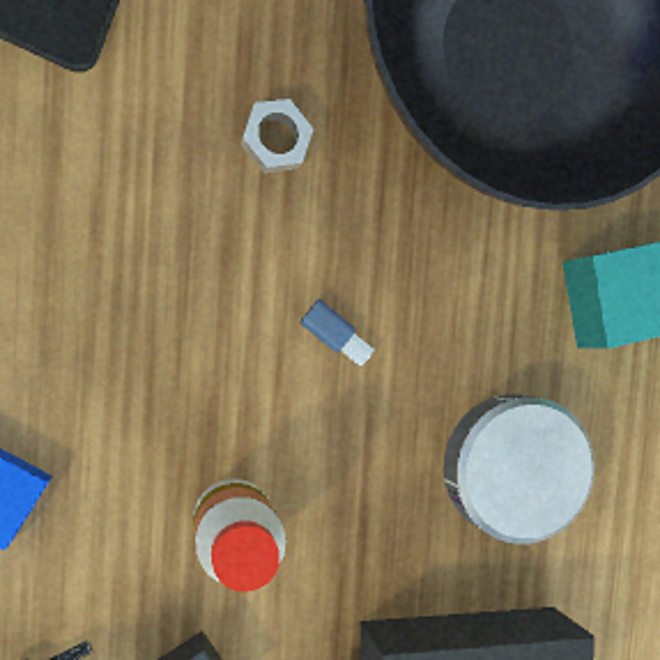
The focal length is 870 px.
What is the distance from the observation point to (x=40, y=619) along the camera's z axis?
0.465m

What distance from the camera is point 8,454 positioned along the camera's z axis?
460mm

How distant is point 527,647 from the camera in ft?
1.475

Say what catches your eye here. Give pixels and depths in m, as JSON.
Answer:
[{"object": "nut", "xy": [288, 118], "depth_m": 0.478}, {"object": "bottle", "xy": [238, 534], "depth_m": 0.384}, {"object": "plug", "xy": [336, 332], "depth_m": 0.482}, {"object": "can", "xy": [518, 467], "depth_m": 0.474}]

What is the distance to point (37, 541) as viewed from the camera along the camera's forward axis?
466 millimetres

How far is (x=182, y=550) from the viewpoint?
478 mm

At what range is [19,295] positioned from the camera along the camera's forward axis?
18.41 inches

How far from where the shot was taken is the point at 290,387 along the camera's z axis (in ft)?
1.605

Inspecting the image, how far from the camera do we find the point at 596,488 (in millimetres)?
519

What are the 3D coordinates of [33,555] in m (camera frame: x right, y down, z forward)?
(-0.156, 0.120, 0.466)
